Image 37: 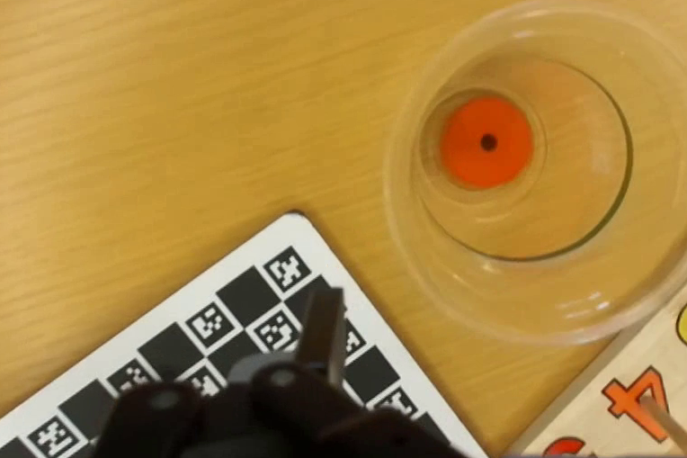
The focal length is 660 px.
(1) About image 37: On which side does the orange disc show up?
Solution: right
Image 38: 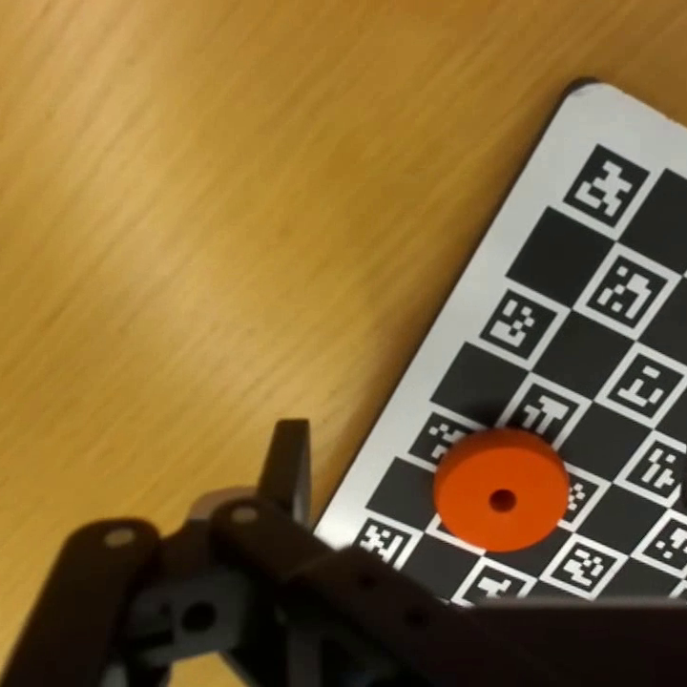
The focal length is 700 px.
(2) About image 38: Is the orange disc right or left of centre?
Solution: right
